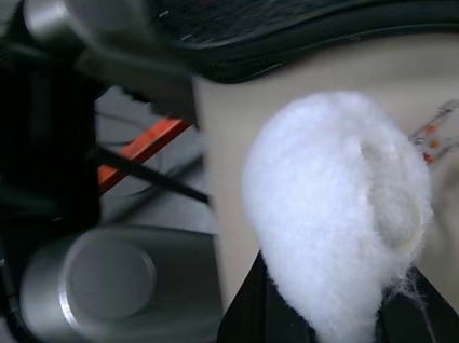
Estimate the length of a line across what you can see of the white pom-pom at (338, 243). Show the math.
Physical span ~ 2.9 cm
Edges: (268, 270), (430, 210)
Span in the image = sqrt((430 - 268)**2 + (270 - 210)**2) = 173 px
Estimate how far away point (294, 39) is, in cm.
15.5
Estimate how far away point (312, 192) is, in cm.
6.6
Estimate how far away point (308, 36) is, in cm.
15.4
